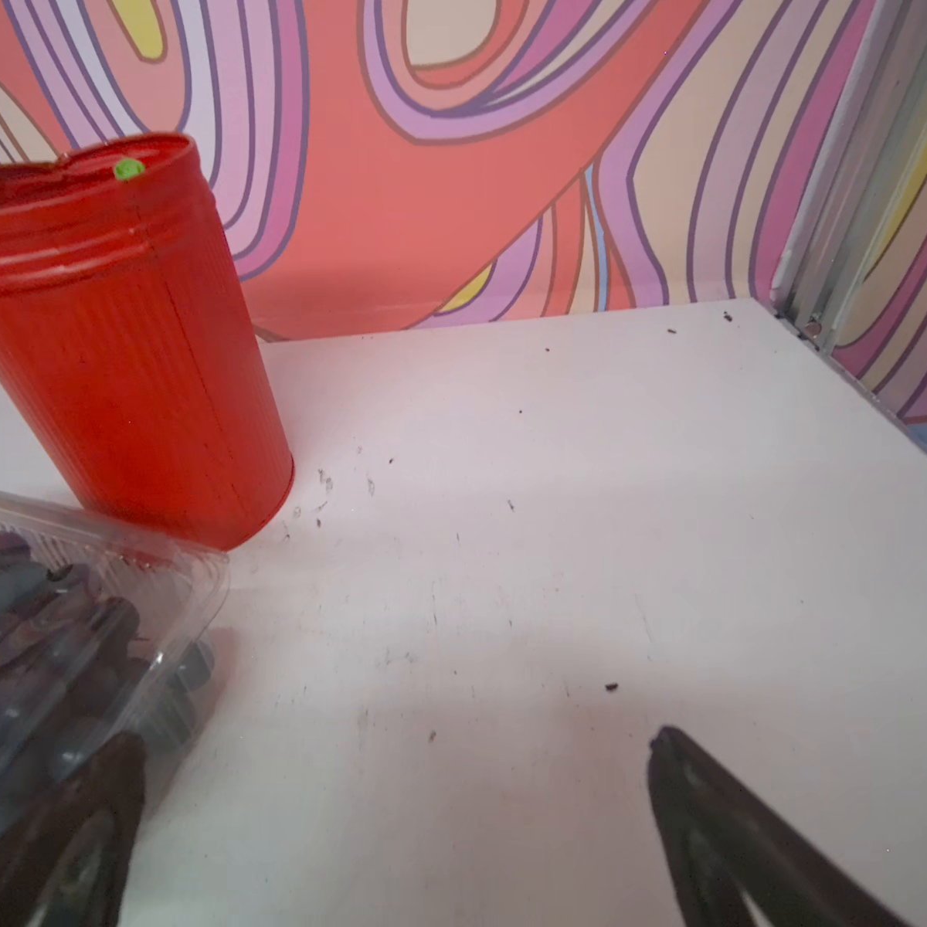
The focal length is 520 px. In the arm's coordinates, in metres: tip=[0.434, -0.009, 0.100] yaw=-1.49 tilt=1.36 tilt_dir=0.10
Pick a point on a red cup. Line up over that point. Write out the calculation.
Red cup: at (118, 361)
Where the gripper would land: (424, 907)
Gap right in the picture ≈ -0.110 m
Gap up in the picture ≈ 0.134 m
Picture right, in the arm's axes = (cos(yaw), sin(yaw)) = (cos(-1.49), sin(-1.49)) = (0.081, -0.997)
Picture up, in the arm's axes = (-sin(yaw), cos(yaw)) = (0.997, 0.081)
Move = gap right · picture right + gap up · picture up = -0.110 · (0.081, -0.997) + 0.134 · (0.997, 0.081) = (0.125, 0.121) m
Goal = tip + move = (0.434, -0.009) + (0.125, 0.121) = (0.559, 0.112) m
Length of the move = √(0.125² + 0.121²) = 0.174 m
Lined up before moving (within 0.02 m)? 0.174 ≥ 0.02, so no
